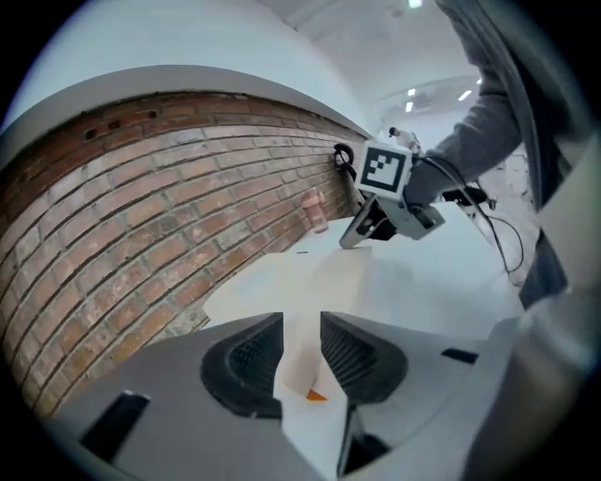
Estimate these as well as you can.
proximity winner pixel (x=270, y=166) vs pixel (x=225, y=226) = pixel (x=225, y=226)
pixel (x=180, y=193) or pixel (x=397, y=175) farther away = pixel (x=180, y=193)
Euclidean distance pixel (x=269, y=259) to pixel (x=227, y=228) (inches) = 6.3
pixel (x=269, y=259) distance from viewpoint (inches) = 15.3
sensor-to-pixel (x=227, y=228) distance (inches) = 15.5
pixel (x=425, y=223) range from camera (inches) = 6.9
